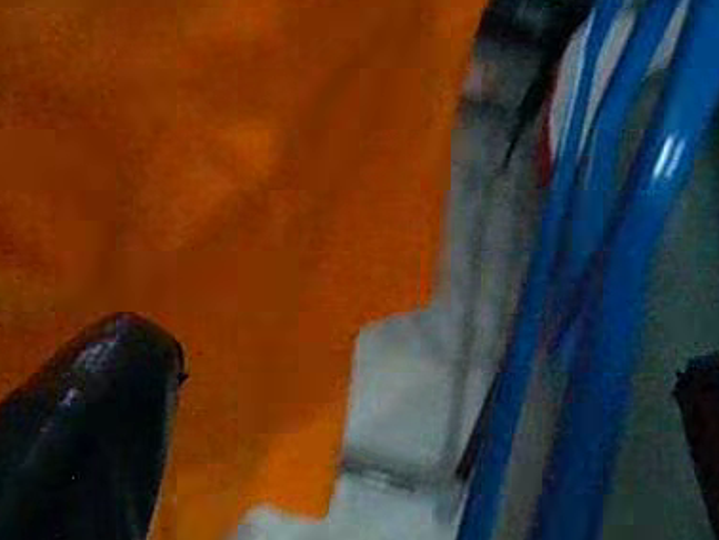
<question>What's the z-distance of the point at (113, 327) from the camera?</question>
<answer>~9.1 centimeters.</answer>
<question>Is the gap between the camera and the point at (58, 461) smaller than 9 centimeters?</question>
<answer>Yes.</answer>
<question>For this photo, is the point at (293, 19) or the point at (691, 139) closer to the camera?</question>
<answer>The point at (691, 139).</answer>
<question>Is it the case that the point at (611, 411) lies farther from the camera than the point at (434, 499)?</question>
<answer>No.</answer>
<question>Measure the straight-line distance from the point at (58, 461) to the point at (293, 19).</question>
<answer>~19.2 centimeters.</answer>
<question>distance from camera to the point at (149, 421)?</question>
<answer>~8.7 centimeters.</answer>
